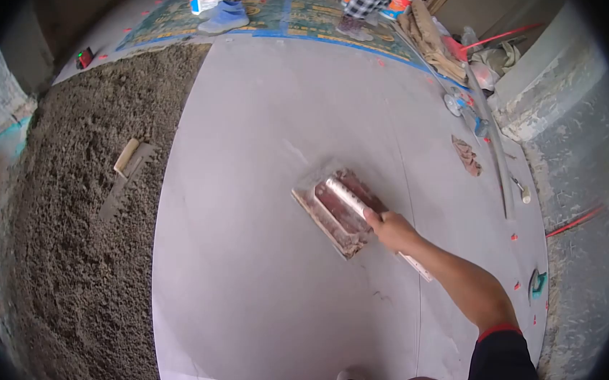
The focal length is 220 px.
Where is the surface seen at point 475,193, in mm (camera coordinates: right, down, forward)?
(714, 5, 722)

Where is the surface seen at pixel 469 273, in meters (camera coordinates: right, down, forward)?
(0.306, 0.150, 0.304)

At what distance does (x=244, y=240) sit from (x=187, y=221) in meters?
0.158

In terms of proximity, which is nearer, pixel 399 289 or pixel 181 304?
pixel 181 304

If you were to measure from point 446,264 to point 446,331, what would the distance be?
17.48 inches

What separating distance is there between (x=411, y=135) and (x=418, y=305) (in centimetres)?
60.4

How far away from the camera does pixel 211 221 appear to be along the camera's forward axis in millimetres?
519

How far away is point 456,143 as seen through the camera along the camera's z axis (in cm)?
80.0

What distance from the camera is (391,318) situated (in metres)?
0.511

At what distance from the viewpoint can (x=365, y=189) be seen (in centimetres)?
53.1

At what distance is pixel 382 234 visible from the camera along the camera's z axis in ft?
1.316

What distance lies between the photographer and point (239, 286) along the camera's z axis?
48.0 cm

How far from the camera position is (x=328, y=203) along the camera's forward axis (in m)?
0.508

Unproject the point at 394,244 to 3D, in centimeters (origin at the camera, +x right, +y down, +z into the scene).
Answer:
(16.8, 10.0, 37.7)

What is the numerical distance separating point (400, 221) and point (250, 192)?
36.7 centimetres

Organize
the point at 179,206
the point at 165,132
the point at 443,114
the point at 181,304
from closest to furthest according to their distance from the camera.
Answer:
the point at 181,304, the point at 179,206, the point at 165,132, the point at 443,114

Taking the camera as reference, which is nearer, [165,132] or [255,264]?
[255,264]

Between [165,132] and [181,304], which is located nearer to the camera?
[181,304]

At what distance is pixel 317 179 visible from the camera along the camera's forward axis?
55.2 cm

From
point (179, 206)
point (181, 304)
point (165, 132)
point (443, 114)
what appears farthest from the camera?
point (443, 114)

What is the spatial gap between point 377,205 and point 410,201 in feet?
0.702

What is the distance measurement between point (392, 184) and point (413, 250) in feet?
1.120

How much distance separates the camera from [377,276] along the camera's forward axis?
0.544m
